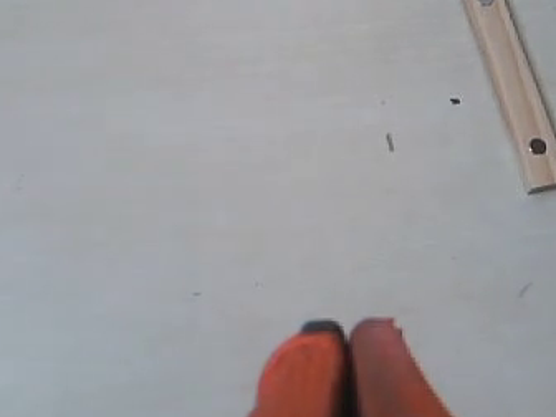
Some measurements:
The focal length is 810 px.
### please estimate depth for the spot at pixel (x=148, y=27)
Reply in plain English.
Maybe 36.5 centimetres.

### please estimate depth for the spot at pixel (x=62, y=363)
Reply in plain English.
Maybe 31.6 centimetres.

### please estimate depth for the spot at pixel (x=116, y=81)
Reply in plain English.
Maybe 35.5 centimetres.

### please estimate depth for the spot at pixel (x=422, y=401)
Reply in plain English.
Maybe 9.2 centimetres.

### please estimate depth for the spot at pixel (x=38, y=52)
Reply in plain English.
Maybe 36.0 centimetres.

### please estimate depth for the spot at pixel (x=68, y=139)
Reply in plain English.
Maybe 34.6 centimetres.

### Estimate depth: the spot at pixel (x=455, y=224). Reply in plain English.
33.5 centimetres.

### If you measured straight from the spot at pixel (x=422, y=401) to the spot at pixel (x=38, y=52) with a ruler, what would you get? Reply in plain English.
30.7 centimetres

